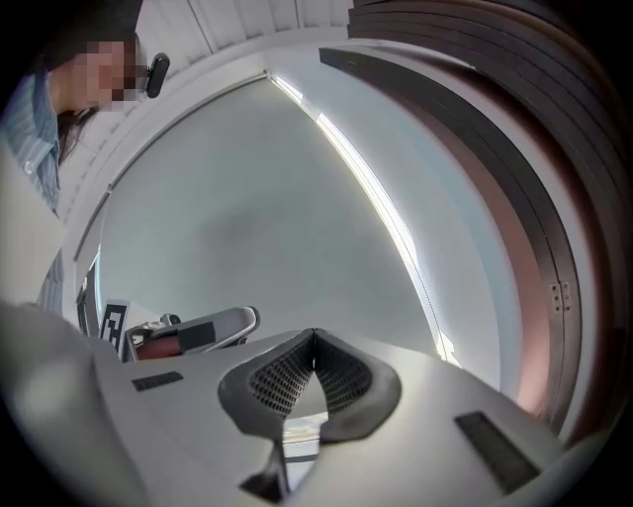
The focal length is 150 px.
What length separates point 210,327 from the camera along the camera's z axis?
106mm

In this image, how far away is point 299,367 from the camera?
3.29 inches

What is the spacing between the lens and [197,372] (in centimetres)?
4.2

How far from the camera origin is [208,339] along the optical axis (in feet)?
0.324

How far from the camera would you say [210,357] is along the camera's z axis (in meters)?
0.055

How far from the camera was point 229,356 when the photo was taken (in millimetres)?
60

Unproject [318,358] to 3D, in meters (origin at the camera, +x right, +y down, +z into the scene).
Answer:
(0.002, 0.075, 0.094)

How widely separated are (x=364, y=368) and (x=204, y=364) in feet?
0.244

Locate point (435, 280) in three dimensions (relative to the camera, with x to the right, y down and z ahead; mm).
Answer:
(294, 67, 310)

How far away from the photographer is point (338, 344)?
81 millimetres

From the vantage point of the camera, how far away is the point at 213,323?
4.30 inches

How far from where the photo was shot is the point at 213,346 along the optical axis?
0.097 metres

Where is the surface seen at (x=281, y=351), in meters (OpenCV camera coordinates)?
(-0.020, 0.055, 0.074)
